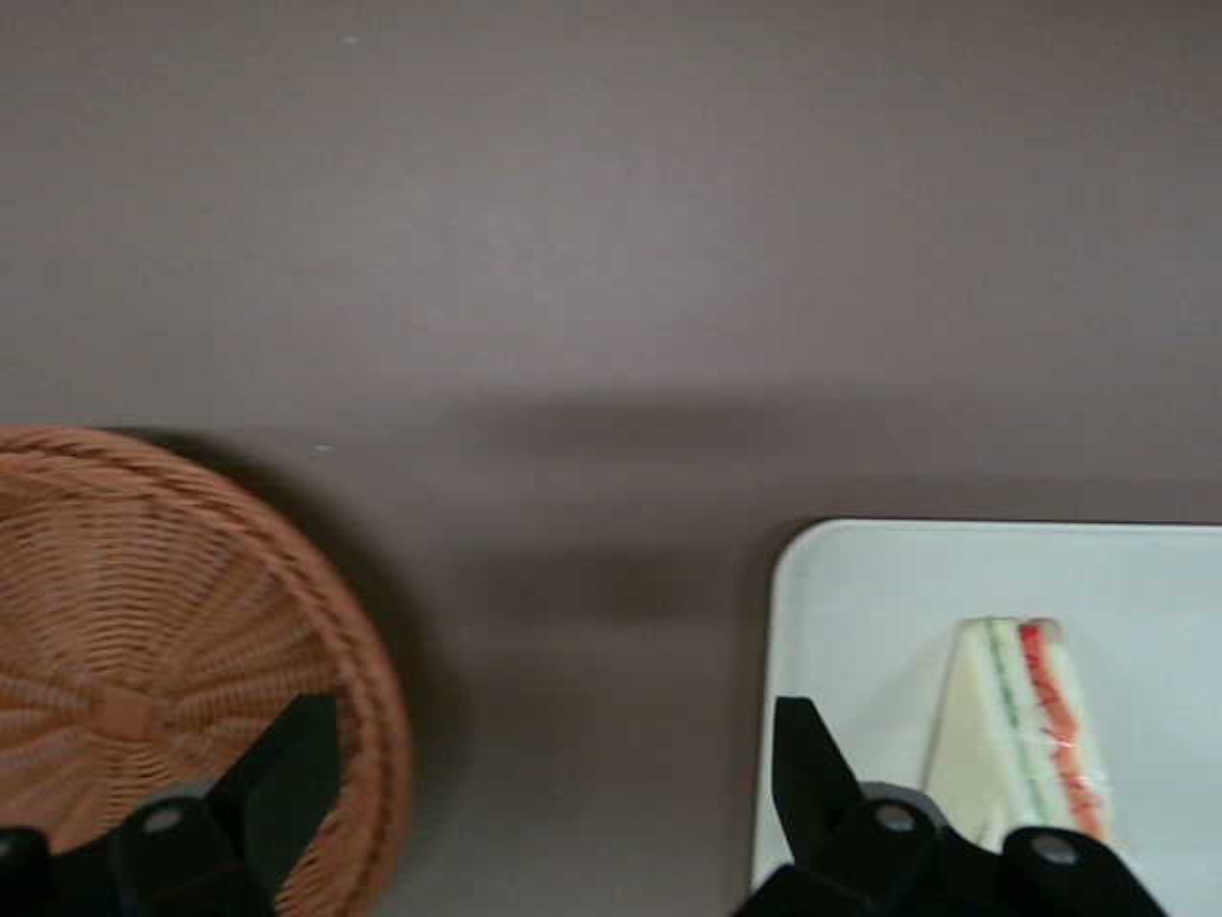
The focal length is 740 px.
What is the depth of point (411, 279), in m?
0.341
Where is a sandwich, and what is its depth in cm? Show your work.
Position in the image: (1024, 738)
Opposite edges: (932, 732), (1093, 732)
Apparent size = 1093 - 932 = 161 px
Actual size ~ 7.5 cm
Depth = focal length * actual size / apparent size = 740 * 7.5 / 161 = 34.5 cm
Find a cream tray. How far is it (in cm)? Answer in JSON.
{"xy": [862, 610], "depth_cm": 37.2}
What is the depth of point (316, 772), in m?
0.138
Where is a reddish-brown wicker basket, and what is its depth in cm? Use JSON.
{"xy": [132, 667], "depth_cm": 36.1}
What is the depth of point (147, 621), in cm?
35.7
